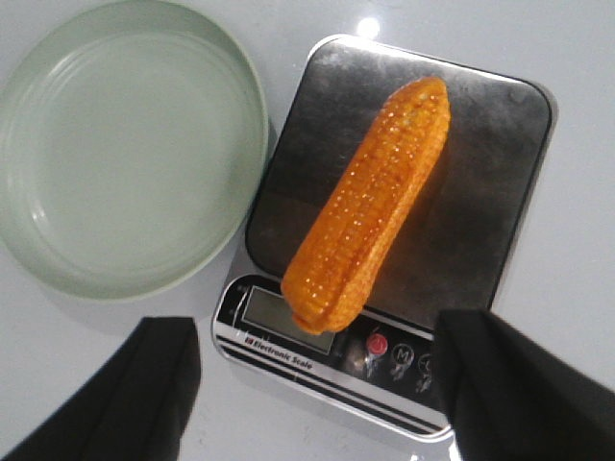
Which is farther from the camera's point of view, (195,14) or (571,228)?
(195,14)

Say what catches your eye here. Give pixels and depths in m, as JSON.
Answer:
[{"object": "corn", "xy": [370, 216], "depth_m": 0.218}]

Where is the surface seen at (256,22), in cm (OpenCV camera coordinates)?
(-3.3, -13.4, 32.3)

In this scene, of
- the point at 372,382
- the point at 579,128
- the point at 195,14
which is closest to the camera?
the point at 372,382

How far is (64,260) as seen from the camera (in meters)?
0.310

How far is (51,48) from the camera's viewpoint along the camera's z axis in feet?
1.070

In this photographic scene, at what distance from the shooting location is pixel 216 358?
0.297m

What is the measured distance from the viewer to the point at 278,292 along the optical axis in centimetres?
27.4

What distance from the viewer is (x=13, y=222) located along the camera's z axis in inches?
12.39

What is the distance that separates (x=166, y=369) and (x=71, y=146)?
0.280 m

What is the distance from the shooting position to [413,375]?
25.6 cm

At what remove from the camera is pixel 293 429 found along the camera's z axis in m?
0.286

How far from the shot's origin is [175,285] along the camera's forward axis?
0.911 ft

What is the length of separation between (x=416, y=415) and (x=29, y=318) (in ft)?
0.846

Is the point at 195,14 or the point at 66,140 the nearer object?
the point at 195,14

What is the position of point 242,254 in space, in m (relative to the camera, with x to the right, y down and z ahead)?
(-0.037, 0.021, 0.281)

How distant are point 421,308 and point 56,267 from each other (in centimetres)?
22.8

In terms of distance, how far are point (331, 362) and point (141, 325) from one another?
171 mm
